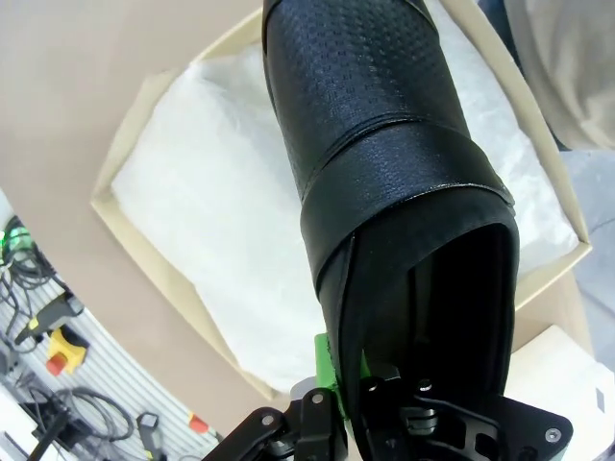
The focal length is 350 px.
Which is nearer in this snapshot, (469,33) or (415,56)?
(415,56)

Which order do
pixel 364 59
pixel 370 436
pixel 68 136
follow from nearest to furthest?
1. pixel 370 436
2. pixel 364 59
3. pixel 68 136

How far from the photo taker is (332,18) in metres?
0.110

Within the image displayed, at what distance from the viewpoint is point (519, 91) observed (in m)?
0.227

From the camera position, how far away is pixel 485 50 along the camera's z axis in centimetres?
23.0

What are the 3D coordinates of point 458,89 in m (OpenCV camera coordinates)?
(0.114, -0.126, 0.238)

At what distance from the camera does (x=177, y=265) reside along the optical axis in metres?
0.408

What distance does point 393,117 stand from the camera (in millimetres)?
100

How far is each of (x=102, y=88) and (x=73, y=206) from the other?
0.162 metres

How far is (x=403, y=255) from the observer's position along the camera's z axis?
0.287 ft

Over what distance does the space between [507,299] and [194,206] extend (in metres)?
0.327

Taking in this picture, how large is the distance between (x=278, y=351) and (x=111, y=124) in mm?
362

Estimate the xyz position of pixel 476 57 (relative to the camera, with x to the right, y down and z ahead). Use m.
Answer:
(0.133, -0.158, 0.233)

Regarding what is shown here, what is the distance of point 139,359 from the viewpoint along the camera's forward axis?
0.484 metres

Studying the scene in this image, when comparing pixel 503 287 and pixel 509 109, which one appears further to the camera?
pixel 509 109

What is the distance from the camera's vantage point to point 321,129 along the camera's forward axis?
110 mm

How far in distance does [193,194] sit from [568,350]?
534 mm

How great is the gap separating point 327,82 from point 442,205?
0.059 metres

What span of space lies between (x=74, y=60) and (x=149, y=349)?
422 mm

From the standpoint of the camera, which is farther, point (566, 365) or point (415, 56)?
point (566, 365)

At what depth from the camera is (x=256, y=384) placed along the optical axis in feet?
1.591

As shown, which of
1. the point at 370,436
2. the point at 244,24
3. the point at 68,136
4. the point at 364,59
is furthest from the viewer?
the point at 68,136

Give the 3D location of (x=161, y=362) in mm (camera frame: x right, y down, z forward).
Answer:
(-235, 174, 482)
